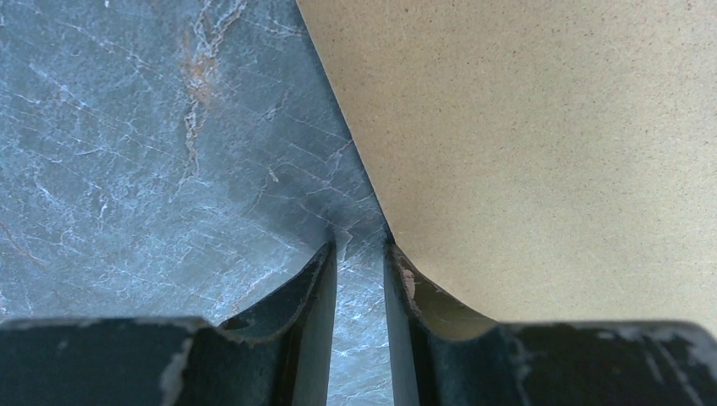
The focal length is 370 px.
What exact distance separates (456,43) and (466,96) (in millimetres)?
16

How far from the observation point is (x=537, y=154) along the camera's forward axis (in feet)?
0.387

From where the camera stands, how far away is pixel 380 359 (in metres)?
0.211

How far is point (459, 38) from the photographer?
0.309 feet

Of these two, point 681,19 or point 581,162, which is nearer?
point 681,19

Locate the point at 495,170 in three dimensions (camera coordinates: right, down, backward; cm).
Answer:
(4.4, -1.1, -12.2)

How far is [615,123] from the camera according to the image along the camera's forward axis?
0.110m

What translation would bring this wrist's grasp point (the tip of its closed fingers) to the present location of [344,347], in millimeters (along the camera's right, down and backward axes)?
(-9, 61, -53)

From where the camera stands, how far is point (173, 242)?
147 millimetres

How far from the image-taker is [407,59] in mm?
98

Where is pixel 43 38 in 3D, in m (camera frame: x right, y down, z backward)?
(-0.084, -0.043, -0.095)

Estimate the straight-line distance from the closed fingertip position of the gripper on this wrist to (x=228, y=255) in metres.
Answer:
0.054

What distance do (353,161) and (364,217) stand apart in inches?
1.02

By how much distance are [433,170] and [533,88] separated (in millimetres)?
38

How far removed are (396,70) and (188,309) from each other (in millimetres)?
152

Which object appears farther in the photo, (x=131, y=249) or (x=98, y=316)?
(x=98, y=316)

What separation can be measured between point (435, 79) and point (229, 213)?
0.087 metres

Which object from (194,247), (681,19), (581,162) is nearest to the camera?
(681,19)

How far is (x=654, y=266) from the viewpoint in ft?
0.508

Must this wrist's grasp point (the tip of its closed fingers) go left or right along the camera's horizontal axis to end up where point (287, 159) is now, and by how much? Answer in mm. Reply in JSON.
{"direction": "left", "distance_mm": 23}

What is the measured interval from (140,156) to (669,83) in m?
0.161

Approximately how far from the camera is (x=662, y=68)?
0.099 metres

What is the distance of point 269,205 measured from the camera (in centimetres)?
13.3

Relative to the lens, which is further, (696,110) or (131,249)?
(131,249)

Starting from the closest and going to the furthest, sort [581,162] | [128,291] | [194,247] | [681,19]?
[681,19], [581,162], [194,247], [128,291]

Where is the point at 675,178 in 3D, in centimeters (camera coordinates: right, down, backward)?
(10.7, -0.9, -12.4)

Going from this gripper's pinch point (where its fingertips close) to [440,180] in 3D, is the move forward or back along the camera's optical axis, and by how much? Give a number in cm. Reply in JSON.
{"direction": "back", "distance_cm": 2.4}
